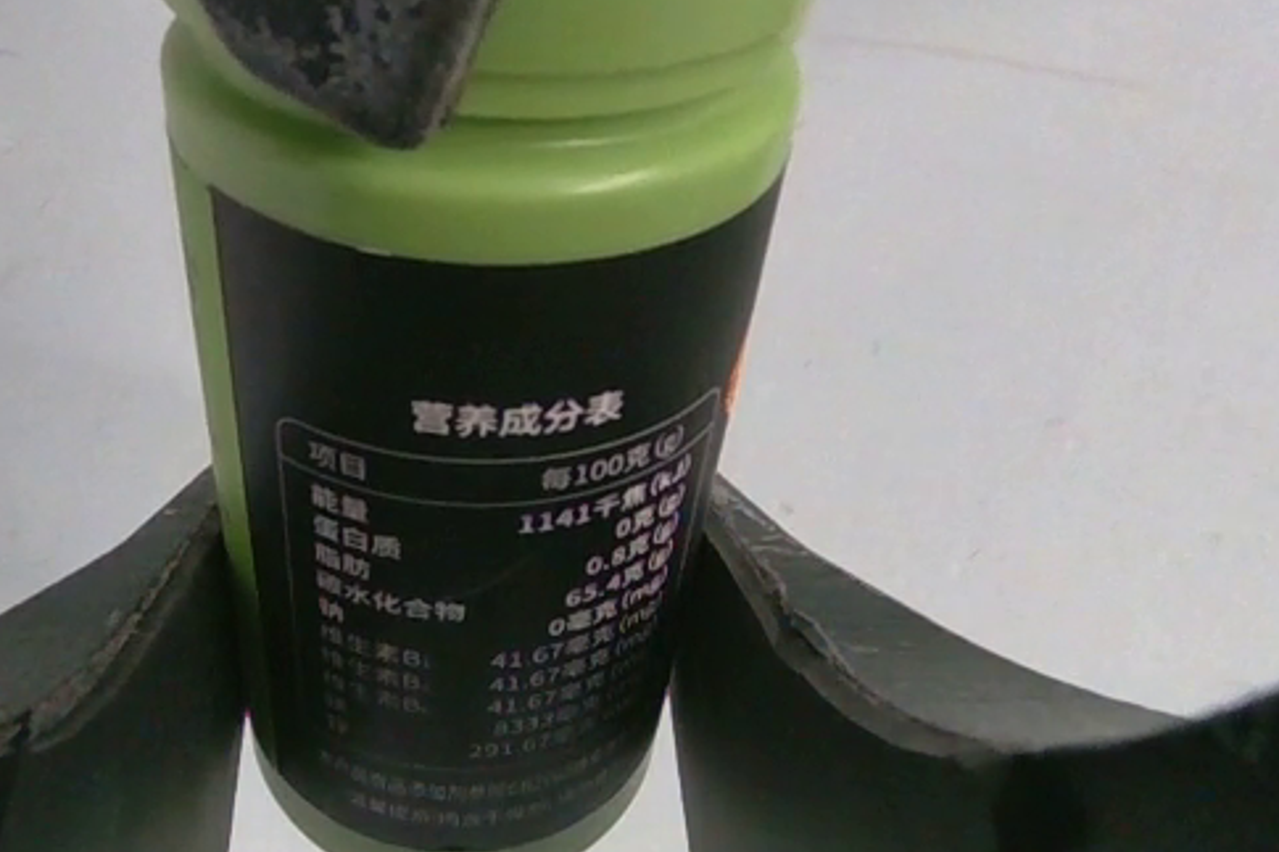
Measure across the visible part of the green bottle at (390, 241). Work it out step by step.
Real size ≈ 4.5 cm
Opposite edges: (178, 194), (746, 322)
Apparent size = √((746 - 178)² + (322 - 194)²) = 582 px
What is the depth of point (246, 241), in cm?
8.1
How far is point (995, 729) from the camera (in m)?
0.063
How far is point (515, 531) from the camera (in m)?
0.090
